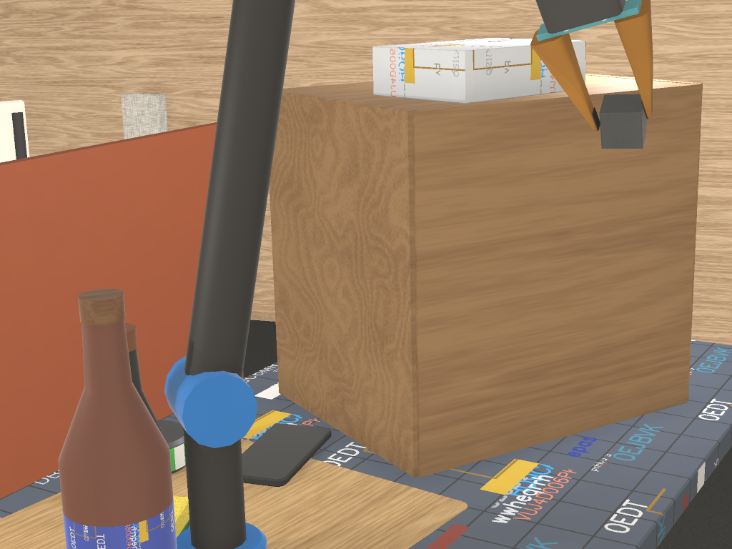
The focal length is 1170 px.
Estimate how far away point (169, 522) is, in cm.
81.2
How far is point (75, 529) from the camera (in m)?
0.79
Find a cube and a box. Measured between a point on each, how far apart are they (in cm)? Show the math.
Cube: at (622, 121), depth: about 104.7 cm
Box: at (465, 70), depth: about 116.1 cm
Gap in the image plane: about 14.7 cm
Depth gap = 116.1 - 104.7 = 11.4 cm
Distance = sqrt(gap in the image plane^2 + depth gap^2) = sqrt(14.7^2 + 11.4^2) = 18.6 cm
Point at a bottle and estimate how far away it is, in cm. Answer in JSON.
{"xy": [114, 445], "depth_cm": 77.8}
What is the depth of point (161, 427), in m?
1.27
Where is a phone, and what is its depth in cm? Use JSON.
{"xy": [282, 453], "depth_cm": 125.7}
